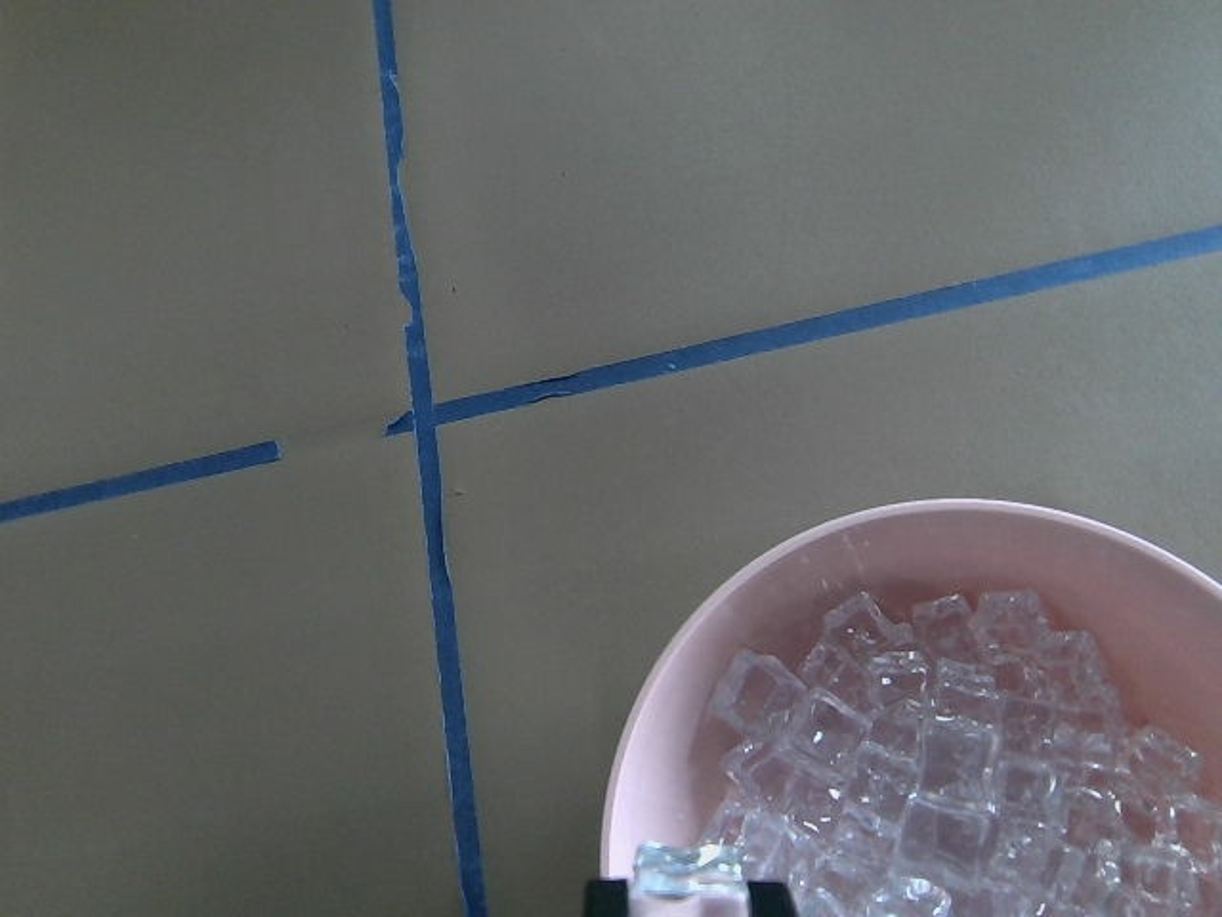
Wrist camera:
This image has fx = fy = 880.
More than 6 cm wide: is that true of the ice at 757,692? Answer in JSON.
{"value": false}
